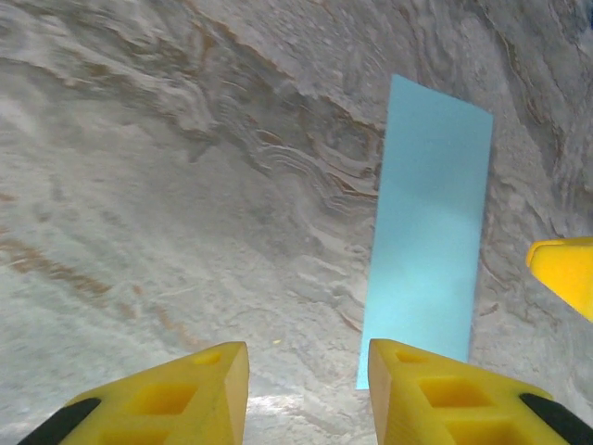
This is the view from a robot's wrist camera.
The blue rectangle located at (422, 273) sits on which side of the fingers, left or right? Going by the photo, right.
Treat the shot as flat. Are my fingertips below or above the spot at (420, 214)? The fingertips appear below the spot at (420, 214) in the shot.
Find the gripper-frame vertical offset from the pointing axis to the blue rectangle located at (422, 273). You'd move 6.5 centimeters down.
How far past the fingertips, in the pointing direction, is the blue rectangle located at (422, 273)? That'd be 14.0 centimeters.
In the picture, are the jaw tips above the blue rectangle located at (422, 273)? No.
